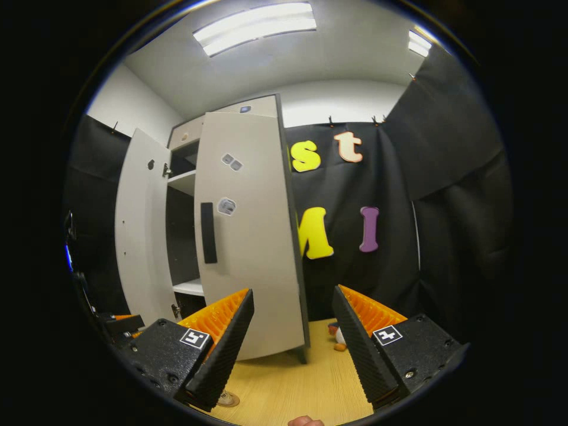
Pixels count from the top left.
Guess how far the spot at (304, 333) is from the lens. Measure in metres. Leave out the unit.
0.435
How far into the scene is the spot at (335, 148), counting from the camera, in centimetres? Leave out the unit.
104.7
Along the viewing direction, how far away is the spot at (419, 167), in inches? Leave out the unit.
33.4
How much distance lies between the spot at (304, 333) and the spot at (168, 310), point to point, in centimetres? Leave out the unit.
48.8
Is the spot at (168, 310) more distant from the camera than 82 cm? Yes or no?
no
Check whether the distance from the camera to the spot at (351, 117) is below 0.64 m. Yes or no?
no
